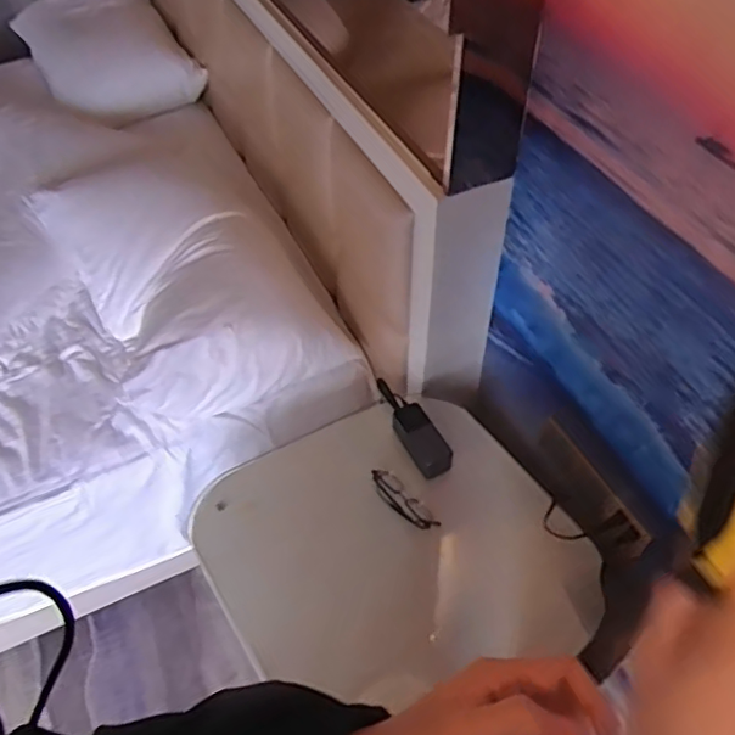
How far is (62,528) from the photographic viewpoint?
1276 millimetres

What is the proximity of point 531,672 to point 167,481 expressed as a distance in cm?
106.2

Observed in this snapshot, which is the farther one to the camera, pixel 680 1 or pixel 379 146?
pixel 379 146

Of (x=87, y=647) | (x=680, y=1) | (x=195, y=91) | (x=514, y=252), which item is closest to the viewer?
(x=680, y=1)

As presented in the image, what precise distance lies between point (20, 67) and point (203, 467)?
1.871 m

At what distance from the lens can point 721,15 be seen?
0.613m

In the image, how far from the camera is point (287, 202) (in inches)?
58.61

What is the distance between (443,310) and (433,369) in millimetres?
118

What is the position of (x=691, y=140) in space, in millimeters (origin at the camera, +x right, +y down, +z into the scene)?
(321, -225, 681)

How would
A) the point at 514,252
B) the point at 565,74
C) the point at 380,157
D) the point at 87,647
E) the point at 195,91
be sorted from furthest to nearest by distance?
the point at 195,91
the point at 87,647
the point at 380,157
the point at 514,252
the point at 565,74

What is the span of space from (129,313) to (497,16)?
934 mm

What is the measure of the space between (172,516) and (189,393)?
267mm

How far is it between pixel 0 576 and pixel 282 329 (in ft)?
2.271

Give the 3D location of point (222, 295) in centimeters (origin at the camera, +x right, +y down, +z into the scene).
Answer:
(-27.6, -13.7, 130.6)

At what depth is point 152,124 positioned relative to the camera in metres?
1.883

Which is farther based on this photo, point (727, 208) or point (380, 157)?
point (380, 157)

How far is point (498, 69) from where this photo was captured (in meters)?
0.892

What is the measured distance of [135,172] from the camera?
1571 mm

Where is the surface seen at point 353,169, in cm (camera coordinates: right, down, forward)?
(-2.6, -36.3, 126.3)

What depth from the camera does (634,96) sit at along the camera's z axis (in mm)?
713

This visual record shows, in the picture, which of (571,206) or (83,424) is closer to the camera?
(571,206)

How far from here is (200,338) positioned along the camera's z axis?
120.2 centimetres

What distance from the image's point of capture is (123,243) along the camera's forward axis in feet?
4.968
